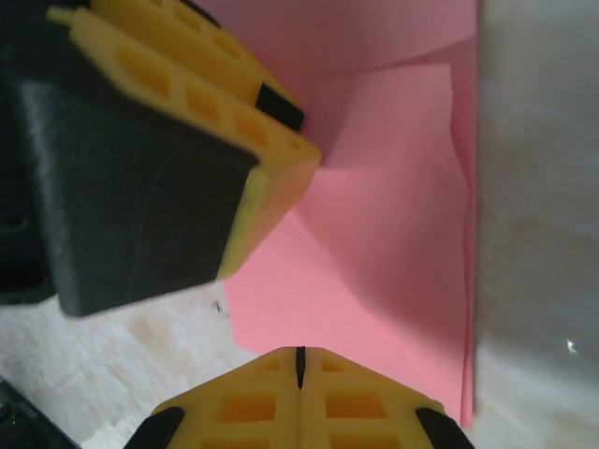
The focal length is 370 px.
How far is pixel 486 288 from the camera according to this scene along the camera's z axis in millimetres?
93

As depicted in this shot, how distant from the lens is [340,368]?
79 mm

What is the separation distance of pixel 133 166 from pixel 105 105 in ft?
0.035

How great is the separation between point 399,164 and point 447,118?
0.016 metres

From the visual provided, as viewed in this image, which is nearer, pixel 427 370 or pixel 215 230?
pixel 215 230

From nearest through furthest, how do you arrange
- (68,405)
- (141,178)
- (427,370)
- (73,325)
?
(141,178), (427,370), (73,325), (68,405)

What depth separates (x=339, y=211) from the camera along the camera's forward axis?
11.3cm

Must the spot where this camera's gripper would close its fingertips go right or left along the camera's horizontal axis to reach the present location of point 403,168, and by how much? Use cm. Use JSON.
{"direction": "right", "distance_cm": 2.7}

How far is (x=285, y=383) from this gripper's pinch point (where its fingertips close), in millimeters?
22

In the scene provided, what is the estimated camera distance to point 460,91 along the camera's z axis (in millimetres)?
85

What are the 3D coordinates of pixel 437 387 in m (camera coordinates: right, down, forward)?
(0.041, 0.047, 0.108)

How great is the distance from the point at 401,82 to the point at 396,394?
72 mm

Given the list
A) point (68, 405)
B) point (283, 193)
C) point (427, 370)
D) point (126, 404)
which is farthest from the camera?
point (68, 405)

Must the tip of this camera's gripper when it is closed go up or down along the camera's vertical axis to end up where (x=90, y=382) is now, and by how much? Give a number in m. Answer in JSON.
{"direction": "down", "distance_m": 0.084}

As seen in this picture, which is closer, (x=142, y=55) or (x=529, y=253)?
(x=142, y=55)

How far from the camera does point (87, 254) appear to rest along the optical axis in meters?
0.068

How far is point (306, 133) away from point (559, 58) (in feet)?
0.210

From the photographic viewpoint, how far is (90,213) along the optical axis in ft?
0.203

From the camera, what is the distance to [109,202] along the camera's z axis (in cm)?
6.1

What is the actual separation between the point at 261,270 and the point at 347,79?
0.074 m

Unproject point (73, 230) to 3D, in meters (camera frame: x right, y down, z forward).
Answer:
(-0.039, 0.000, 0.063)

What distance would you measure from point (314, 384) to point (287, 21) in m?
0.098

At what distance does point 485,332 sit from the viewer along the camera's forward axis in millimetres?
96

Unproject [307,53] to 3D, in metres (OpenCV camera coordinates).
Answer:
(0.002, -0.050, 0.106)

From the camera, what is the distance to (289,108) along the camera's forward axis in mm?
109

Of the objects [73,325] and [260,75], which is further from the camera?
[73,325]

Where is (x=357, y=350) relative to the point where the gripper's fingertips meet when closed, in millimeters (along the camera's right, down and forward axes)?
(18, 5, 29)
